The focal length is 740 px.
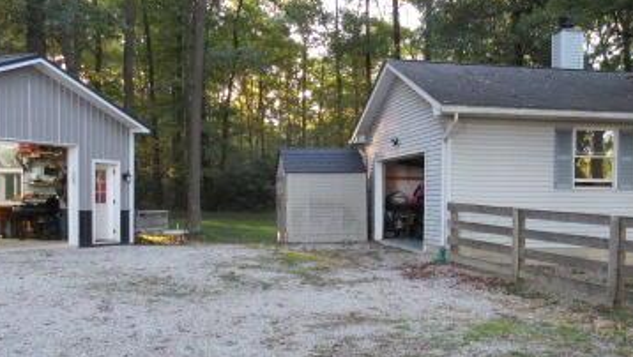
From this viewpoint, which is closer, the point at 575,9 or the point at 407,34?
the point at 575,9

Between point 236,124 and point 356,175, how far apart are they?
21359mm

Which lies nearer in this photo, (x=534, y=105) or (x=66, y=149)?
(x=534, y=105)

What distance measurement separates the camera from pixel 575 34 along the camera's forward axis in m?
19.5

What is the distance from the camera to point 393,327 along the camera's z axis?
736 centimetres

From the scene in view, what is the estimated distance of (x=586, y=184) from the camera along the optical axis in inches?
566

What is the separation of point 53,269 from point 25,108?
4849 mm

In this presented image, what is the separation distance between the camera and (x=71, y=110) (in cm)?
1752

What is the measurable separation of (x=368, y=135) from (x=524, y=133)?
6.35 metres

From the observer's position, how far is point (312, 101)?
42433 mm

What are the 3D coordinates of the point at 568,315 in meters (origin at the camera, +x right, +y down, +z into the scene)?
(2.81, 1.52, 7.95)

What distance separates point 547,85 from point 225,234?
1050cm

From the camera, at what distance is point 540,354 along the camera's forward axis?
6.04 meters

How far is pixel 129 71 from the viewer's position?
1095 inches

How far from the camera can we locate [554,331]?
7.03m

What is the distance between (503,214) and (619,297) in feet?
10.2

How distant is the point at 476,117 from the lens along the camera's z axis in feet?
45.3

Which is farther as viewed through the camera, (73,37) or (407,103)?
(73,37)

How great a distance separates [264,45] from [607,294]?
31726 millimetres

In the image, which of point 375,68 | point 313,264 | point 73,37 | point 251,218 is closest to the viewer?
point 313,264

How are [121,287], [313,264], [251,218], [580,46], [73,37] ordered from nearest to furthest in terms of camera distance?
[121,287]
[313,264]
[580,46]
[73,37]
[251,218]

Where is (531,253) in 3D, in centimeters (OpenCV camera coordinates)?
(293, 102, 983)

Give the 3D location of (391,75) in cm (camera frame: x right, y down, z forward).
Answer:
(172, -234, 1690)
